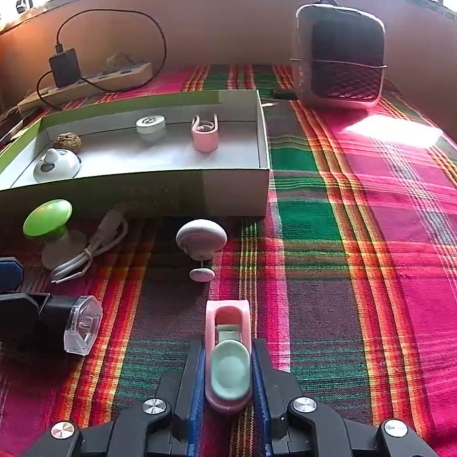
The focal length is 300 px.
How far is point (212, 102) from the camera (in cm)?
25.5
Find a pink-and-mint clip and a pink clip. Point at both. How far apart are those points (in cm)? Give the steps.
Pink-and-mint clip: at (227, 319), depth: about 12.2 cm
Pink clip: at (203, 132), depth: about 22.4 cm
Offset in the image plane: about 13.4 cm
Depth offset = 22.4 - 12.2 = 10.2 cm
Distance = sqrt(offset in the image plane^2 + depth offset^2) = sqrt(13.4^2 + 10.2^2) = 16.8 cm
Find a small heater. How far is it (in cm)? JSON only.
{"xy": [338, 42], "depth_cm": 23.6}
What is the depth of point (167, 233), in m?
0.179
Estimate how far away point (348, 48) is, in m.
0.240
